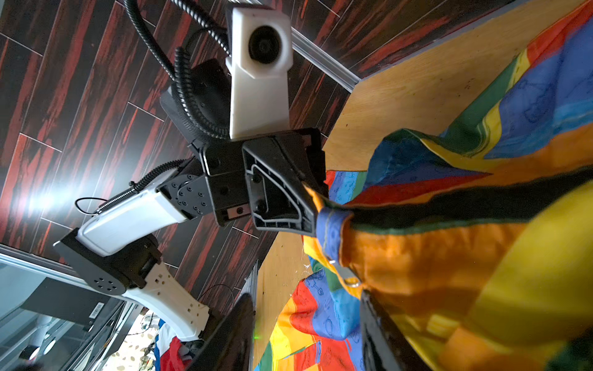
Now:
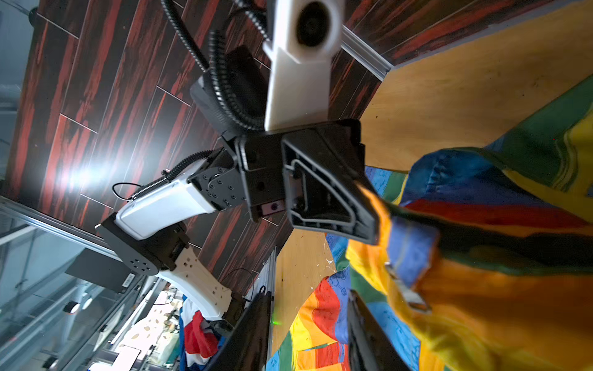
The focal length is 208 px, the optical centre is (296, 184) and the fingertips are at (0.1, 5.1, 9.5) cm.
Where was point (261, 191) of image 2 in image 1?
[225, 195]
